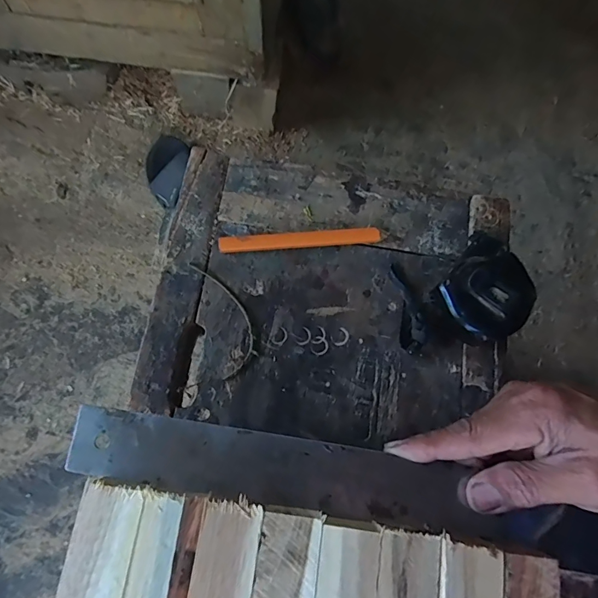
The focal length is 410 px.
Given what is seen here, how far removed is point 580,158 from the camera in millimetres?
890

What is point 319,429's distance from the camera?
0.275 metres

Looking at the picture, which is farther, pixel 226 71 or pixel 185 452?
pixel 226 71

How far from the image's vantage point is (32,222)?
0.778 m

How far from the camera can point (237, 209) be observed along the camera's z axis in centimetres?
31.6

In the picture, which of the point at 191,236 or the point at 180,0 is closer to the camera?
the point at 191,236

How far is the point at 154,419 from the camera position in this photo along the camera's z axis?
232 mm

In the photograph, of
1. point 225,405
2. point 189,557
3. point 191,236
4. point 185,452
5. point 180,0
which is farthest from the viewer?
point 180,0

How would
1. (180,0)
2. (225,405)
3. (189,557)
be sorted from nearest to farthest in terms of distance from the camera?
(189,557), (225,405), (180,0)

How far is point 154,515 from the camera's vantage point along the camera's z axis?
0.197 metres

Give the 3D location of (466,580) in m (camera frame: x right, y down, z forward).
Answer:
(0.081, 0.137, 0.201)

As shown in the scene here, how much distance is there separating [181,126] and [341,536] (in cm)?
79.0

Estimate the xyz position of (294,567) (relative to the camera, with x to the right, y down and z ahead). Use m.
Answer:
(-0.002, 0.130, 0.197)

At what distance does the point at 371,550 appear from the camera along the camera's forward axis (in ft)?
0.666

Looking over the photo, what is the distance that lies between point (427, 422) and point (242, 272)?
166mm

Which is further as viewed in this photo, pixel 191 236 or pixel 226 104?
pixel 226 104

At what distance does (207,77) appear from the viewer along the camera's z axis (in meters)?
0.707

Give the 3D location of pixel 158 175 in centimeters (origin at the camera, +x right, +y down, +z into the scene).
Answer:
(-26.1, -22.8, 76.3)

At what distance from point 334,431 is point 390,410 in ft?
0.136

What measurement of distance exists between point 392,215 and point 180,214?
0.533ft

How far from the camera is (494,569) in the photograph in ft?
0.664

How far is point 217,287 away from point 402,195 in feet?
0.535

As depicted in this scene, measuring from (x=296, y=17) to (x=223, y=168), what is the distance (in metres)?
0.800
